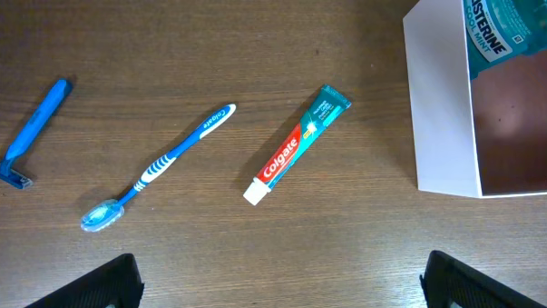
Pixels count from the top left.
you're the gripper. is the toothpaste tube near 331,104 less than 5 inches from your fingertips?
Nope.
you're the gripper. is the blue-white toothbrush near 107,212 less than 4.1 inches from your fingertips?
Nope.
you're the gripper. is the teal mouthwash bottle near 514,27 less than 20 inches from your fingertips?
Yep.
